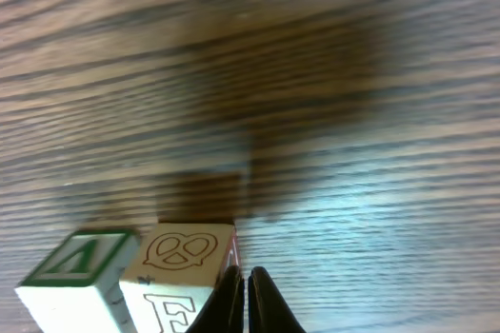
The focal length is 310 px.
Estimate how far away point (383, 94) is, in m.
0.08
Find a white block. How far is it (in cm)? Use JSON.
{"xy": [188, 252], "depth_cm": 10.1}
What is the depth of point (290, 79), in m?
0.09
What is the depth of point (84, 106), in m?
0.10
